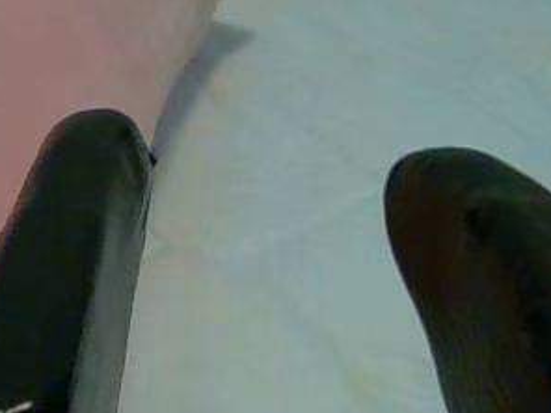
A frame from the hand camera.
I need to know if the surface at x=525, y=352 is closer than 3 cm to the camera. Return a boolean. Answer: false
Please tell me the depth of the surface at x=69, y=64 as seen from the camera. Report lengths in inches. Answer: about 8.6 in
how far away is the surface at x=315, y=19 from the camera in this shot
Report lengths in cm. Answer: about 50.5 cm
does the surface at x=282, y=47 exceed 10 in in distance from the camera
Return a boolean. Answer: true
